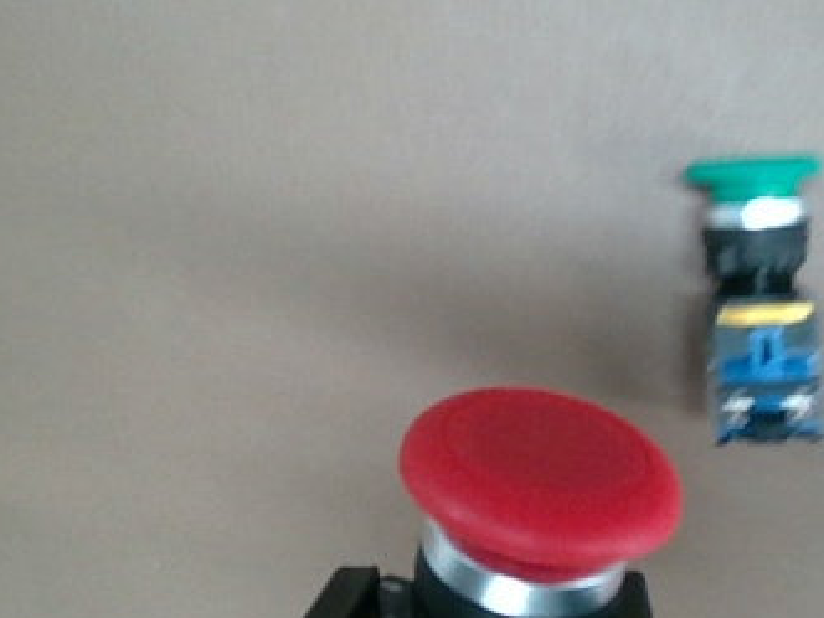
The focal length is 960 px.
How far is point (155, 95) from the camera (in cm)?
30.1
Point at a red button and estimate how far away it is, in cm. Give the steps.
Position in the image: (544, 487)
Edge pixels: (400, 451), (679, 520)
Apparent size = sqrt((679 - 400)^2 + (520 - 451)^2) = 287 px
Actual size: about 3.9 cm
Depth = focal length * actual size / apparent size = 960 * 3.9 / 287 = 13.0 cm
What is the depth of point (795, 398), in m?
0.26
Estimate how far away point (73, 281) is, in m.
0.31
